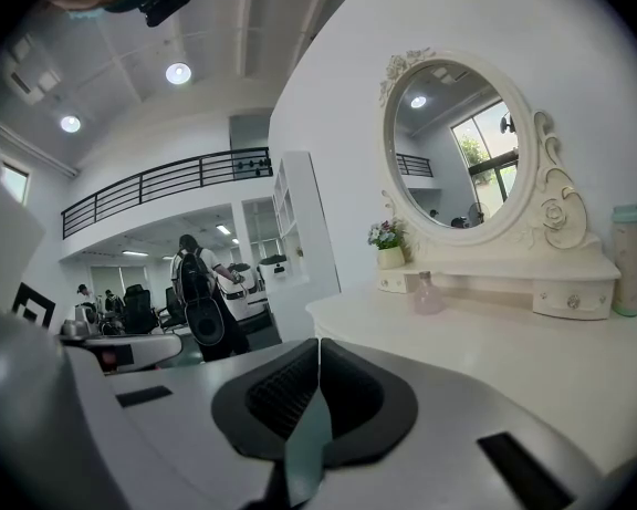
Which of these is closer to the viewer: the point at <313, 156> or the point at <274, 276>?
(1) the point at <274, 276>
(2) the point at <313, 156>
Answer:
2
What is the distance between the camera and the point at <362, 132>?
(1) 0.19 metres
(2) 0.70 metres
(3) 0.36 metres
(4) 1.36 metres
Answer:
2
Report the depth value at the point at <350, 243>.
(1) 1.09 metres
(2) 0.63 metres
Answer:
1
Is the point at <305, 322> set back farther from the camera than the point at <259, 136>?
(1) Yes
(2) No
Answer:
2
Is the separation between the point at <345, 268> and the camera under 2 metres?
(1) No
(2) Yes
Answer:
2
